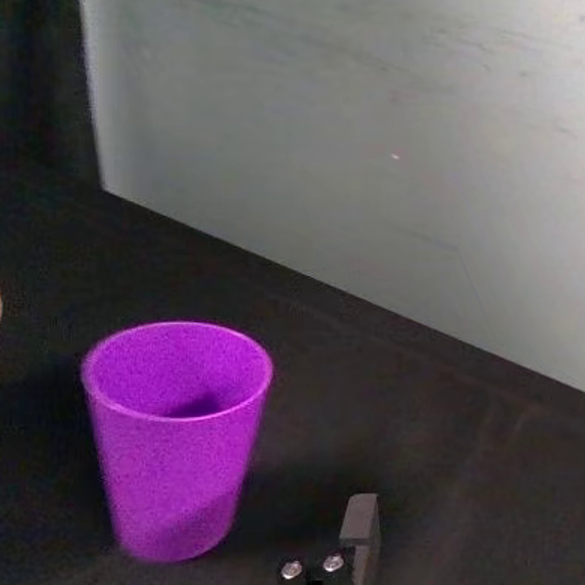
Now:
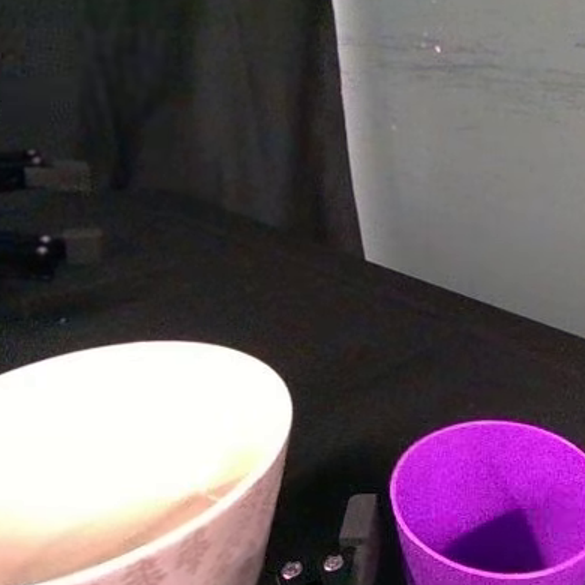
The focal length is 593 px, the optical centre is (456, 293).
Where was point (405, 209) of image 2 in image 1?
[155, 141]
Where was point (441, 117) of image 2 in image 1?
[200, 51]
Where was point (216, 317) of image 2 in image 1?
out of view
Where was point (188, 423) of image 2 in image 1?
out of view
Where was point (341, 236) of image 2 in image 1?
[75, 161]
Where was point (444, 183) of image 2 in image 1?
[199, 120]
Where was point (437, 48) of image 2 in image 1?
out of view
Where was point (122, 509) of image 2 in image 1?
out of view
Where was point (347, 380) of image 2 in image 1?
[70, 301]
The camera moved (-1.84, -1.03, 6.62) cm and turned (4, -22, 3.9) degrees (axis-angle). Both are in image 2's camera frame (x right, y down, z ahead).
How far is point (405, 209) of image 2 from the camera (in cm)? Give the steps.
Match in image 1: (155, 141)
Lens distortion: small
With the camera's turn undone = (155, 141) rotated by (-4, 22, -3.9) degrees = (400, 210)
Shift in x = 400 - 405 = -5 px, too small to triangulate
Depth by eye ≈ 92.3 cm
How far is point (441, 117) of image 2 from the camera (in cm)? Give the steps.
Match in image 1: (200, 51)
Lens distortion: small
With the camera's turn undone = (200, 51) rotated by (-4, 22, -3.9) degrees = (432, 125)
Shift in x = 432 - 441 = -9 px, too small to triangulate
Depth by eye ≈ 81.9 cm
